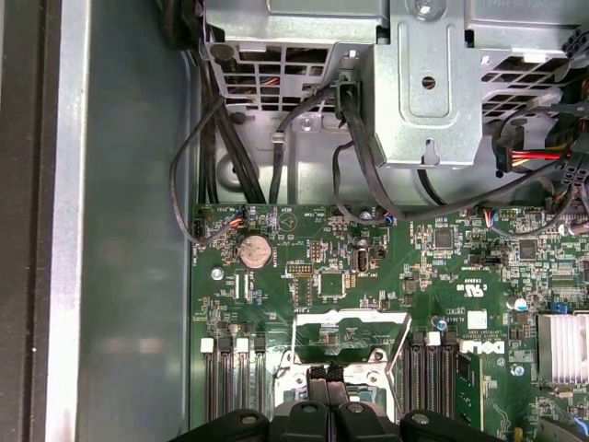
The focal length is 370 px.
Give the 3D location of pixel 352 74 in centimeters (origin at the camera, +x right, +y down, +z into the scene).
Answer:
(3.0, -7.7, 18.3)

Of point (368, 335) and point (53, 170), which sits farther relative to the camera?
point (368, 335)

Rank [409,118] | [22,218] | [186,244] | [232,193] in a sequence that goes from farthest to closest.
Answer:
[232,193] → [186,244] → [409,118] → [22,218]

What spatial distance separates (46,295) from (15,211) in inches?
0.78

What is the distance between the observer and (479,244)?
240 millimetres

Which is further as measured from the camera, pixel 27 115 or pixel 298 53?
pixel 298 53

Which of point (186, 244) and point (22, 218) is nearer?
point (22, 218)

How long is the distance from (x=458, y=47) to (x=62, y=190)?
6.42 inches

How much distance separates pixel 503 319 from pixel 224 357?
183 mm

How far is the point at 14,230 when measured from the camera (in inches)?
3.15

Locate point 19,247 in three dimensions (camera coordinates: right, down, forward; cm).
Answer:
(-6.1, 0.5, 8.0)

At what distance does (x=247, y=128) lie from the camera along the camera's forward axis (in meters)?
0.253

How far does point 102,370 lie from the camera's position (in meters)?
0.114

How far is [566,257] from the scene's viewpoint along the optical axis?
0.242 metres

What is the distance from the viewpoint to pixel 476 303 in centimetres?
23.8

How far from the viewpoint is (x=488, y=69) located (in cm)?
18.1

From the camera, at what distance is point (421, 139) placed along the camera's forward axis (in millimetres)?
156

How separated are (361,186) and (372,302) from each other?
0.078 m

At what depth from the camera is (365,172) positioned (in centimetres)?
17.0

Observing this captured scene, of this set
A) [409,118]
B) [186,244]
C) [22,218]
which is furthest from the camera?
[186,244]

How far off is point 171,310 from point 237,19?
0.146m

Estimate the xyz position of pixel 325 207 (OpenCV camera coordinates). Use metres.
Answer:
(0.021, -0.012, 0.235)

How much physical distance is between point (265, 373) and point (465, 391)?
12.1 centimetres
